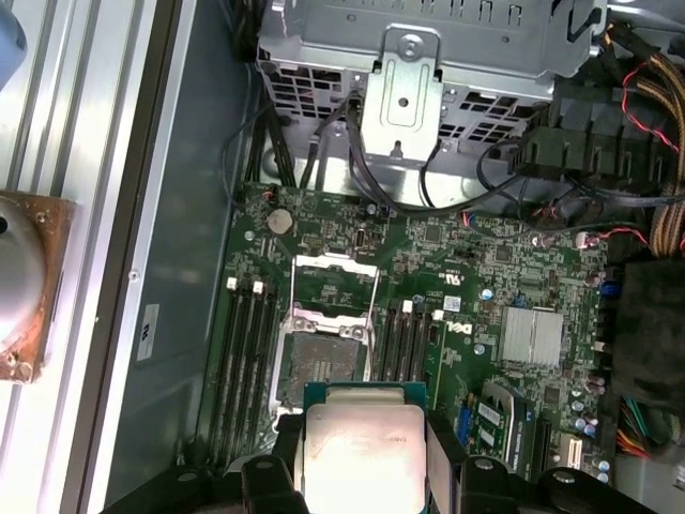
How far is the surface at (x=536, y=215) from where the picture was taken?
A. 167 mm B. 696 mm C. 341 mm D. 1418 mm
C
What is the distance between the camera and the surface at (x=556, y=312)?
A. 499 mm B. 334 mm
B
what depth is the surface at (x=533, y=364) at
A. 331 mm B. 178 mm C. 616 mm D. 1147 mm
A
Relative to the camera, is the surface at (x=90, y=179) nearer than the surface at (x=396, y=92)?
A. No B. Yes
A
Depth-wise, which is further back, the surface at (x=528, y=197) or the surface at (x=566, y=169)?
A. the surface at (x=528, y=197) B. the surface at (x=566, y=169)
A
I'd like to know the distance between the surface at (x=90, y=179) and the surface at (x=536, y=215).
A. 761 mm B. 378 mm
B
